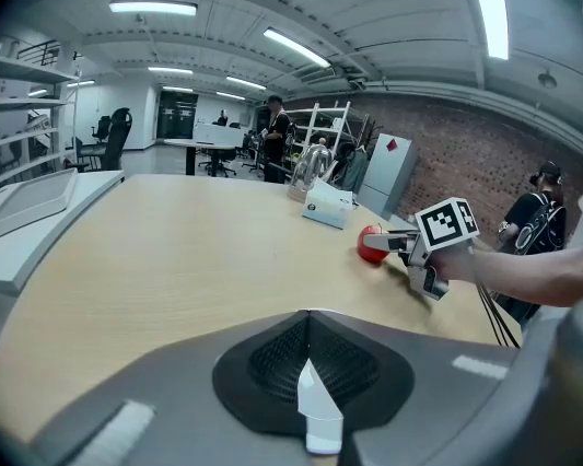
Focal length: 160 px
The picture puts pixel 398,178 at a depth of 2.05 m.
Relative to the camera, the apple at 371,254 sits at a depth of 0.33 m.
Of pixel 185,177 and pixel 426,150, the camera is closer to pixel 185,177.
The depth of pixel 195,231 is 0.29 m.
